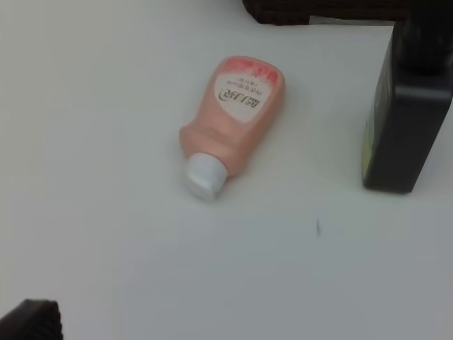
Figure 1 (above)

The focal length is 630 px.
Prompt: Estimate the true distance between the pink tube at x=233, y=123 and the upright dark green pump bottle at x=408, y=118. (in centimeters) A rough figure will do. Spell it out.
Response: Twelve centimetres

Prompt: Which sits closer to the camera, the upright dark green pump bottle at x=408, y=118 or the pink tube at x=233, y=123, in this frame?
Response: The upright dark green pump bottle

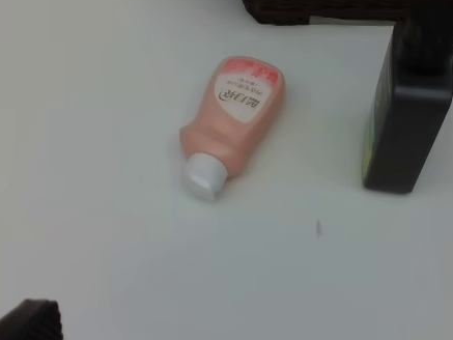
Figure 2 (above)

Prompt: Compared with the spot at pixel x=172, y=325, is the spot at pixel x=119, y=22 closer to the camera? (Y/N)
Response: N

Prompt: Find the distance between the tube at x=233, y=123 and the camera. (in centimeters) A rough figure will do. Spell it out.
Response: Forty-three centimetres

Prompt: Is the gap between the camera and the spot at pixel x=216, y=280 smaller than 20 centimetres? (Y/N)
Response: N

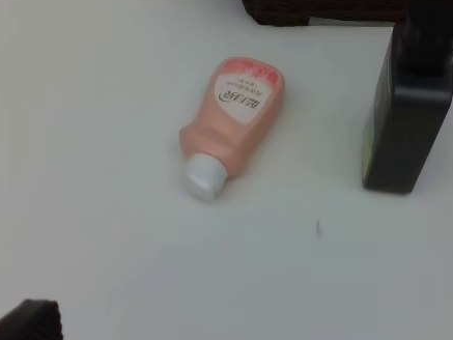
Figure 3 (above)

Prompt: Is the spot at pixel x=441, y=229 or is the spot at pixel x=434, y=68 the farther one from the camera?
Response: The spot at pixel x=441, y=229

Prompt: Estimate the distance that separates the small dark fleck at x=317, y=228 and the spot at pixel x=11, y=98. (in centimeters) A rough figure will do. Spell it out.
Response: Twenty-five centimetres

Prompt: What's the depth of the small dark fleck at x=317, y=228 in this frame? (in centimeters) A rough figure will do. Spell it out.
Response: Forty-two centimetres

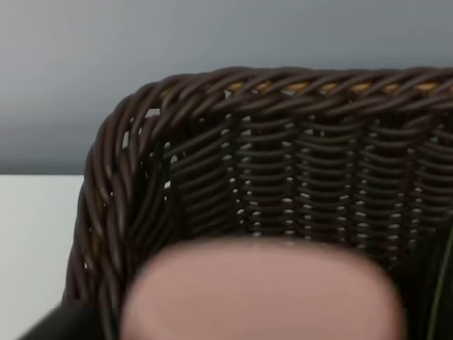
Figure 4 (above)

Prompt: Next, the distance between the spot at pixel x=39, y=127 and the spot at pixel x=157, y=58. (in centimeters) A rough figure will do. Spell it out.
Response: Seven centimetres

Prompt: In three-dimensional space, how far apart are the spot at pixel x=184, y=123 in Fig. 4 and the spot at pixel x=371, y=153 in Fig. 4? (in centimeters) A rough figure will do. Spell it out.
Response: Seven centimetres

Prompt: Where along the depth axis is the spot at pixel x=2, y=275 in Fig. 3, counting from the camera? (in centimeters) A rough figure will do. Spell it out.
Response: Forty centimetres

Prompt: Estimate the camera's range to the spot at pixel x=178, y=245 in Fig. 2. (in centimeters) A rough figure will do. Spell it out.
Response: Forty-one centimetres

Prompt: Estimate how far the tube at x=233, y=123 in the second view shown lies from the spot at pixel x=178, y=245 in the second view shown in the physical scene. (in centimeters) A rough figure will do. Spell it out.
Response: Nine centimetres

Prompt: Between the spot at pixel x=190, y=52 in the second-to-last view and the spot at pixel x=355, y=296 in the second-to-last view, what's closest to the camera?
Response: The spot at pixel x=355, y=296 in the second-to-last view

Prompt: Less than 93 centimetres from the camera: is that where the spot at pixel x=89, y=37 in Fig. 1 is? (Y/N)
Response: Y

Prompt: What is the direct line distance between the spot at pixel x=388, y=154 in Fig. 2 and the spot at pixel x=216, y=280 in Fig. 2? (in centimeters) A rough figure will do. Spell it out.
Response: Thirteen centimetres

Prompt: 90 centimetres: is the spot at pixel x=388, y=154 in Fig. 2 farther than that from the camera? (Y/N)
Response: N

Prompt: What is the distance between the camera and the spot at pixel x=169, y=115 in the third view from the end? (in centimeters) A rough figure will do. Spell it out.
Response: Forty-seven centimetres

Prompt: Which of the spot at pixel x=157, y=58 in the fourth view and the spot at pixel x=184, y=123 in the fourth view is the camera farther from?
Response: The spot at pixel x=157, y=58 in the fourth view

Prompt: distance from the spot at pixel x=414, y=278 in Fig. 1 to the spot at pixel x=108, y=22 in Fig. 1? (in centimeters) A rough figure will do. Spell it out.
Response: Thirty-two centimetres

